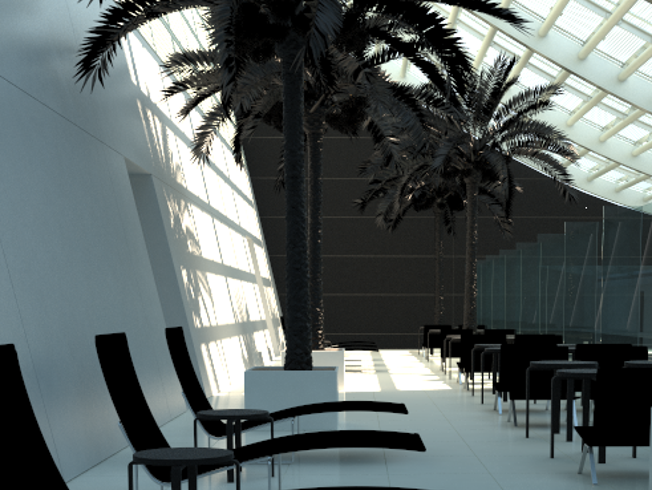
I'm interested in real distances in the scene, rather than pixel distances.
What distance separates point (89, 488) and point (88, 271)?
3328mm

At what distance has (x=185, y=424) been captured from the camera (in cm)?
1323

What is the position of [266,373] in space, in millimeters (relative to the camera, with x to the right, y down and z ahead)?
(-646, 1381, 12501)

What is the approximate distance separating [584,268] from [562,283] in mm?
2848

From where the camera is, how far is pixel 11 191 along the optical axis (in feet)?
31.1

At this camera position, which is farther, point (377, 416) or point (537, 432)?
point (377, 416)

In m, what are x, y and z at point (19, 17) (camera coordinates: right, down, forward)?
(-2.79, -2.02, 11.39)

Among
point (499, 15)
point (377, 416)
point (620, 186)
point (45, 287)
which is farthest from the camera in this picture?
point (620, 186)

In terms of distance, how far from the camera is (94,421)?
10095mm

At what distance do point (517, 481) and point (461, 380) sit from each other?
37.3 feet

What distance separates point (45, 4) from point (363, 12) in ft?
10.8

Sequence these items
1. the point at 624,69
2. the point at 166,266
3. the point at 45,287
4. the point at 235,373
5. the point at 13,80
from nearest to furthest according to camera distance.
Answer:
1. the point at 45,287
2. the point at 13,80
3. the point at 166,266
4. the point at 235,373
5. the point at 624,69

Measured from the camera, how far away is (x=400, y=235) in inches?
1487

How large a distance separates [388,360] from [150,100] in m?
12.3

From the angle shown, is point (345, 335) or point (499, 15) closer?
point (499, 15)

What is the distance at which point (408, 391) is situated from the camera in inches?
725

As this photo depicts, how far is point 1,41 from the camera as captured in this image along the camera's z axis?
10.5 metres

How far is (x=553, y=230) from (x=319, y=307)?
66.4 ft

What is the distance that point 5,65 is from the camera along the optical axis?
10.4 meters

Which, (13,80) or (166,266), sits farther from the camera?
(166,266)

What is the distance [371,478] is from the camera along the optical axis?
883 centimetres

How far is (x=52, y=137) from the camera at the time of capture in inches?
450

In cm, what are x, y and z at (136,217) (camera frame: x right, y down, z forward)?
(-235, -31, 1489)
